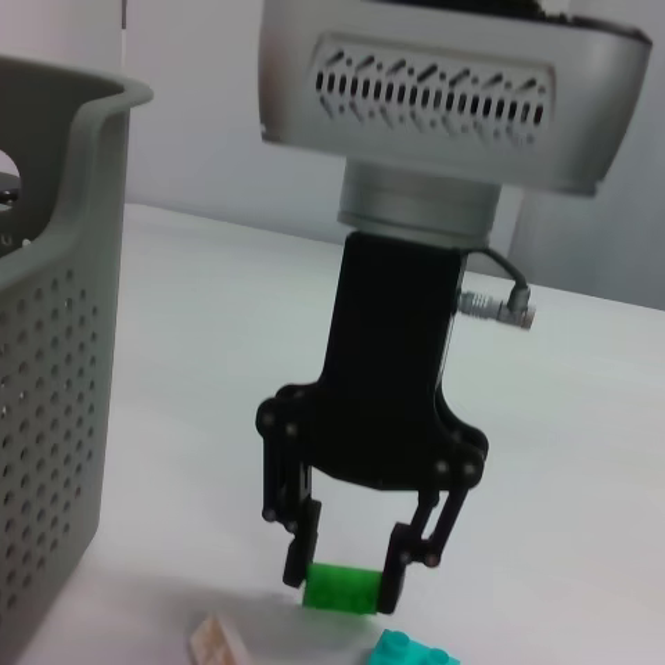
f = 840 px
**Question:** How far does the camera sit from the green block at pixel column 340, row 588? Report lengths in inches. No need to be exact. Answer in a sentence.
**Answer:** The green block at pixel column 340, row 588 sits 13 in from the camera.

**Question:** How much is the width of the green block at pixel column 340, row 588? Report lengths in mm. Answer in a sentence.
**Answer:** The true width of the green block at pixel column 340, row 588 is 17 mm.

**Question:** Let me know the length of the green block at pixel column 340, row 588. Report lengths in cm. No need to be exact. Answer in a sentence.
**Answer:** Tip to tip, the green block at pixel column 340, row 588 measures about 3 cm.

